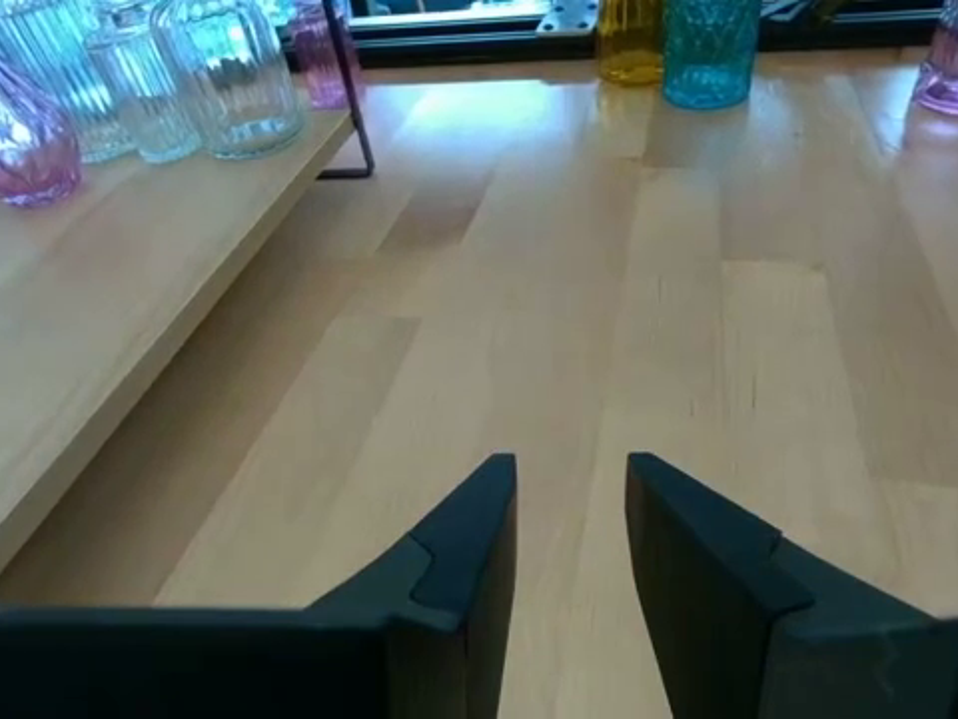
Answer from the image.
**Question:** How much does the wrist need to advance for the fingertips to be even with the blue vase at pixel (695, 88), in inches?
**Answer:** 15.5 inches

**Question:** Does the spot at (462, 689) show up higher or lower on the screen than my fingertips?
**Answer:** lower

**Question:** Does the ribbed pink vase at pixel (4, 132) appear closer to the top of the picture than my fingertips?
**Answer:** yep

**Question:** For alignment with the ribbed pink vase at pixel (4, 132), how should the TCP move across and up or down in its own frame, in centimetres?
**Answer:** left 26.8 centimetres, then up 5.6 centimetres

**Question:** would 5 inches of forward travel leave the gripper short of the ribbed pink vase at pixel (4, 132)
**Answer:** yep

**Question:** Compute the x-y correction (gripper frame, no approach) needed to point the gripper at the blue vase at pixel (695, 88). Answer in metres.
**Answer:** right 0.119 metres, then up 0.084 metres

